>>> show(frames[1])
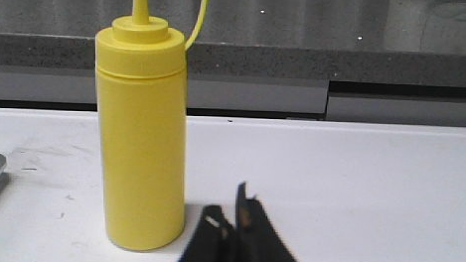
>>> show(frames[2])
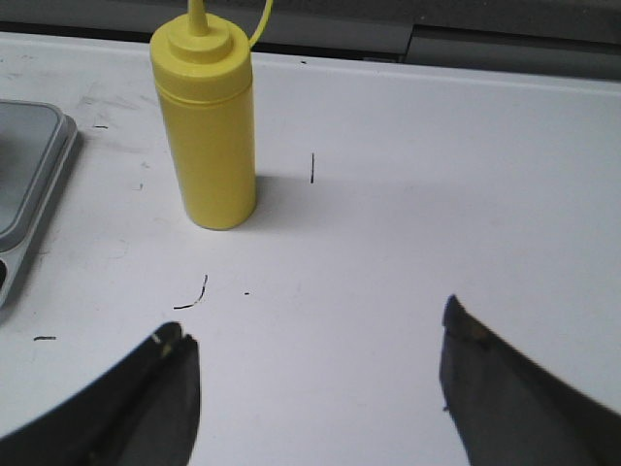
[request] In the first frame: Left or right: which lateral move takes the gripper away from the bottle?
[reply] Right
